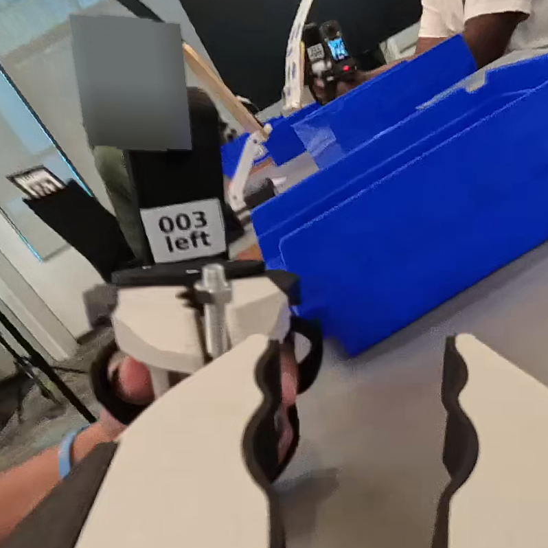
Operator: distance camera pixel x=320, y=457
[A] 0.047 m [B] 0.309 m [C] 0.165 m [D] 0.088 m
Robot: B
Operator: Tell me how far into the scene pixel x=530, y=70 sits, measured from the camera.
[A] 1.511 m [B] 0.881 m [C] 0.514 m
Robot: C
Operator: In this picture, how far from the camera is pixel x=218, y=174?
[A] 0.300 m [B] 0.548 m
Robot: A
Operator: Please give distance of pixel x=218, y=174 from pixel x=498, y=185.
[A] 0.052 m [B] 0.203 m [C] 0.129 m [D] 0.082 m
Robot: B
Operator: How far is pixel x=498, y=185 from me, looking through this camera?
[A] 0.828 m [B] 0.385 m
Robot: B
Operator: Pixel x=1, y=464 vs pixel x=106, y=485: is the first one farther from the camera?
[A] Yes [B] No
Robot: A
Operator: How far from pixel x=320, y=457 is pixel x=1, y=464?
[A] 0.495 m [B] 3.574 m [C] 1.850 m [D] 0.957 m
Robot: B
